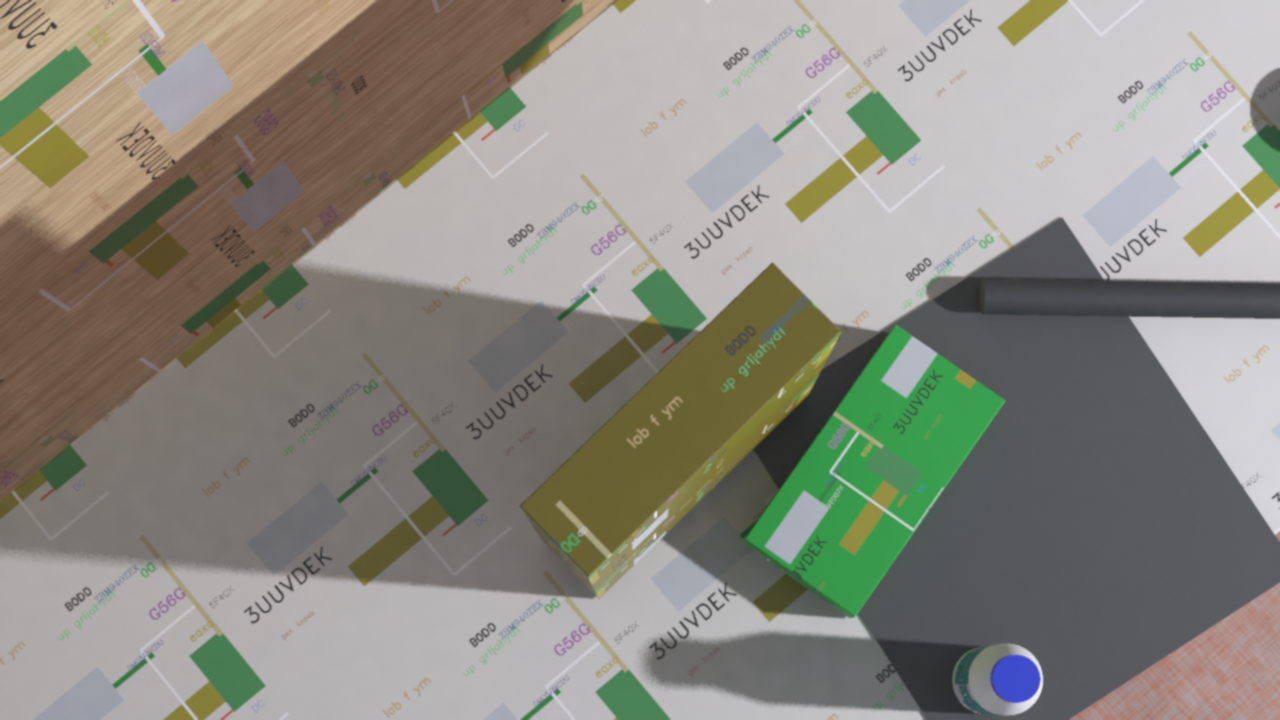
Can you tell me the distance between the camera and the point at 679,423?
55.99 inches

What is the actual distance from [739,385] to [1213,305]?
0.450 meters

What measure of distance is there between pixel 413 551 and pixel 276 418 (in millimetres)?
133

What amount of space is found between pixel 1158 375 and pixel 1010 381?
0.103 meters

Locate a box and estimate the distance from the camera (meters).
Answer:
(873, 472), 1.688 meters

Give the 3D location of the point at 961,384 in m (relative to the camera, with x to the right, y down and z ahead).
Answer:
(0.218, 0.017, 1.696)

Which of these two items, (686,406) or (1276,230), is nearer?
(686,406)

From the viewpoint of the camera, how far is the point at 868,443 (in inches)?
66.55

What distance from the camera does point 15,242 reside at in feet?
5.805

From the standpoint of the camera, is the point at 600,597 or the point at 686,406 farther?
the point at 600,597

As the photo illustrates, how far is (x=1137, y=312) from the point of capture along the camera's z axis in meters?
1.722

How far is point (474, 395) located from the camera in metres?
1.738

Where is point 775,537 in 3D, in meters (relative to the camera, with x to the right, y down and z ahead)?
(0.091, 0.119, 1.682)

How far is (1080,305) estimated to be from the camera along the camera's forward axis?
5.641 ft

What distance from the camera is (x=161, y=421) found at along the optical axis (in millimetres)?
1736

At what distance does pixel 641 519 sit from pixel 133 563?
1.536 feet

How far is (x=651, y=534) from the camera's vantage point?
1576 millimetres
